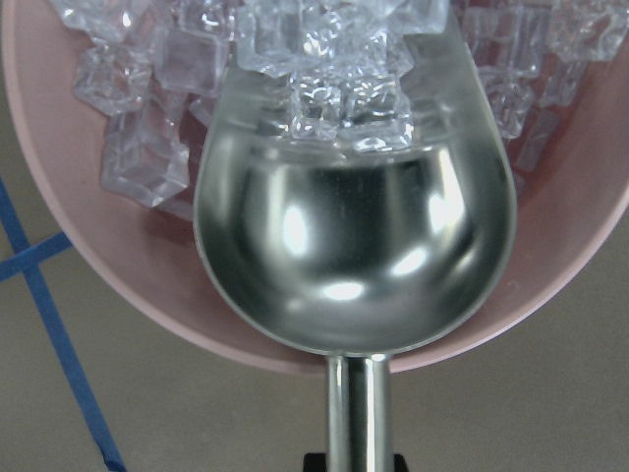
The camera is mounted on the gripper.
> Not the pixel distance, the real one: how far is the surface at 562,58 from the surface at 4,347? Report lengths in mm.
about 299 millimeters
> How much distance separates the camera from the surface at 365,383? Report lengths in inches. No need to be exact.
about 5 inches
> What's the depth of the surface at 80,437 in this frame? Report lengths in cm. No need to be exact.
about 24 centimeters
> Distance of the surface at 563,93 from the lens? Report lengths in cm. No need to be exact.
about 16 centimeters
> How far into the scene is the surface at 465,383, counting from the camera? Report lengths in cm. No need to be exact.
about 23 centimeters
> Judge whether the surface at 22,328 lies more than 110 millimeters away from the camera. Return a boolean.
true
